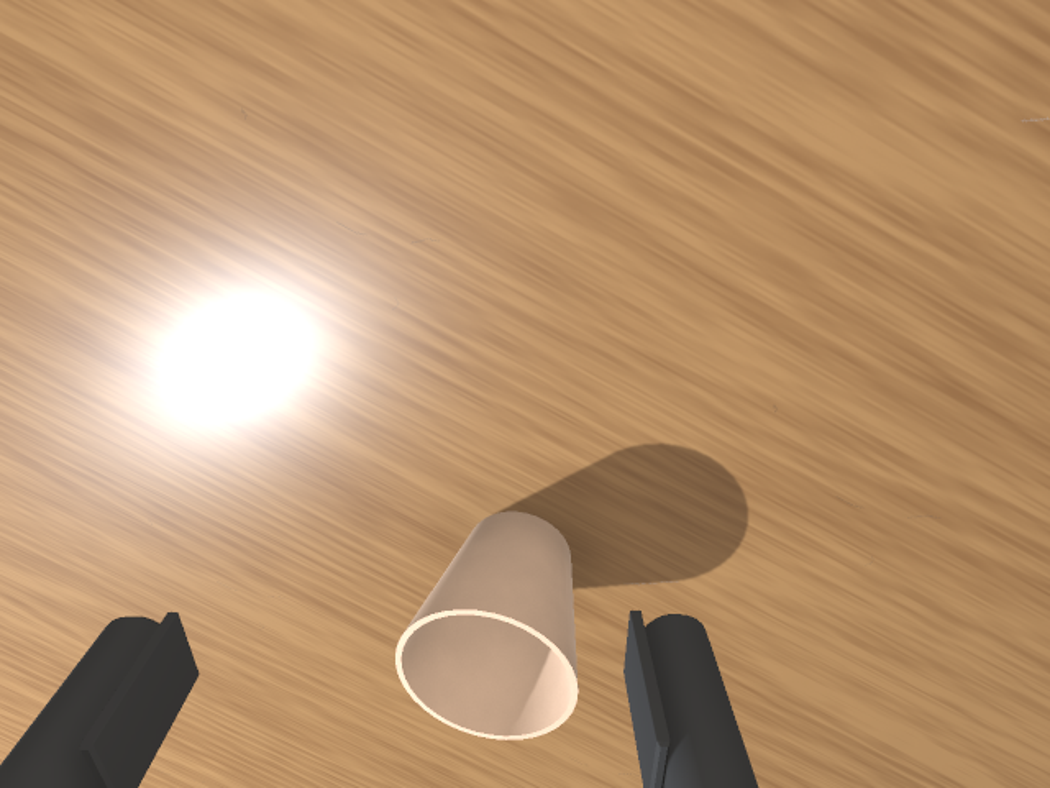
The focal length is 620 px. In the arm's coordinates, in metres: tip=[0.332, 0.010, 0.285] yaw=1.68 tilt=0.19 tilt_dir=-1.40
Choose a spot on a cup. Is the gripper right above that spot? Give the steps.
Cup: at (489, 654)
Where the gripper would land: (557, 293)
Offset right in the picture ≈ -0.026 m
Offset up in the picture ≈ -0.191 m
Picture right, in the arm's axes = (cos(yaw), sin(yaw)) = (cos(1.68), sin(1.68)) = (-0.109, 0.994)
Picture up, in the arm's axes = (-sin(yaw), cos(yaw)) = (-0.994, -0.109)
Move = offset right × picture right + offset up × picture up = -0.026 × (-0.109, 0.994) + (-0.191) × (-0.994, -0.109) = (0.193, -0.005) m
Goal = tip + move = (0.332, 0.010) + (0.193, -0.005) = (0.525, 0.005) m
Distance to move = √(0.193² + (-0.005)²) = 0.193 m
Lined up (within 0.02 m)? 0.193 ≥ 0.02, so no
